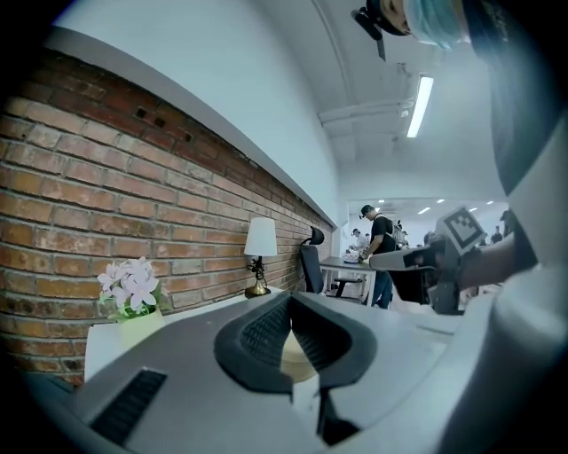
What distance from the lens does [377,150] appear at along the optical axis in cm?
247.2

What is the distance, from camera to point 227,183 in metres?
0.57

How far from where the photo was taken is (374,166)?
271.7 centimetres

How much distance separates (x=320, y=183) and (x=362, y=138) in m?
1.89

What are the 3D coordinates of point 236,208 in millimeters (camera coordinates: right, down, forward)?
(-237, -82, 626)

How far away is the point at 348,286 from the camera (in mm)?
2956

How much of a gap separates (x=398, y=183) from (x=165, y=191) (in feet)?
12.18

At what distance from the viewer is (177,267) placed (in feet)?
1.23

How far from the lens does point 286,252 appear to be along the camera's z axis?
3.497ft

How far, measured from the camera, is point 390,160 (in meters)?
2.54

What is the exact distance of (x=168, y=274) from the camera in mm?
345

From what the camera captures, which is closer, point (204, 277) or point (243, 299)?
point (204, 277)

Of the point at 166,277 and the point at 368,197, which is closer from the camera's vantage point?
the point at 166,277

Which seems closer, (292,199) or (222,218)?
(222,218)

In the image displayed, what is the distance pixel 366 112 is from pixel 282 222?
2094mm

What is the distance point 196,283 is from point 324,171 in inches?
71.86

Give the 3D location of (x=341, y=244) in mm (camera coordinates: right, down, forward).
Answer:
(1289, 430, 2951)

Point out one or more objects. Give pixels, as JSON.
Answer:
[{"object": "tan box", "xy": [297, 356]}]
